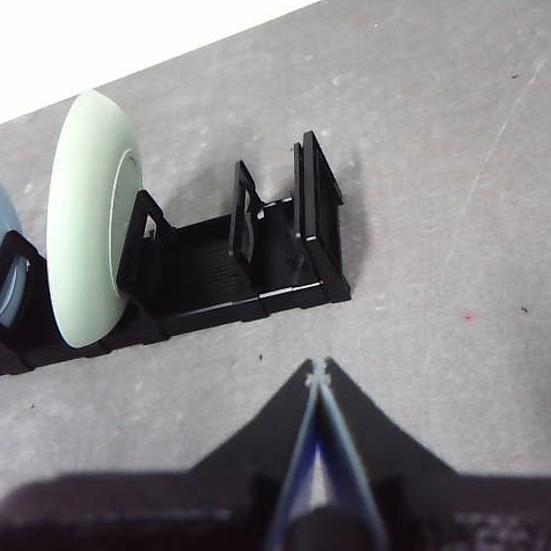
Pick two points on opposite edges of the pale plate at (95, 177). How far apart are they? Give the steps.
Real size ≈ 18.2 cm
Edges: (75, 346), (106, 97)
Apparent size = sqrt((106 - 75)^2 + (346 - 97)^2) = 251 px
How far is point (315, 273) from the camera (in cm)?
39.5
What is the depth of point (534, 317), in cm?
35.1
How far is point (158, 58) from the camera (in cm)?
77.0
